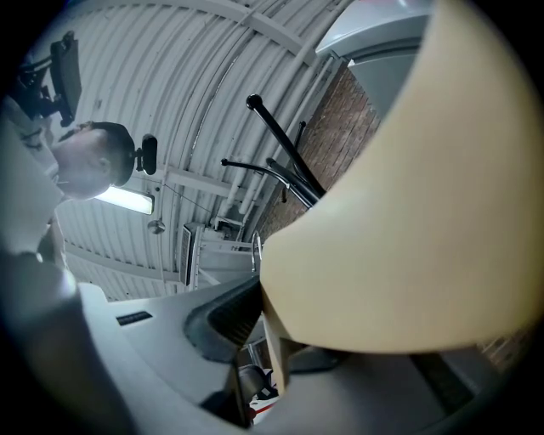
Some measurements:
(1) What's farther from the viewpoint: point x=268, y=121 or point x=176, y=246?
Solution: Point x=176, y=246, I'd say.
(2) How far away does point x=201, y=135 sit from the point where this was shot in centimeters? A rough figure will do.
Solution: Depth: 116 centimeters.
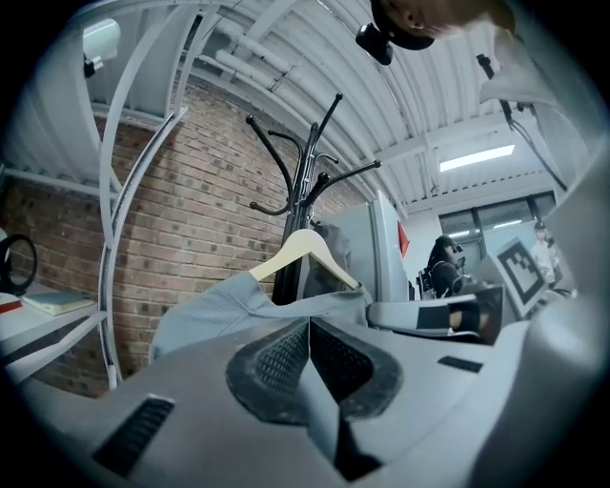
(3) What's farther from the viewpoint: point x=211, y=233 or point x=264, y=126?
Solution: Point x=264, y=126, I'd say.
(4) How far away does point x=413, y=199 sit from the point where this was shot in centimeters? A rough figure will do.
Solution: Depth: 273 centimeters.
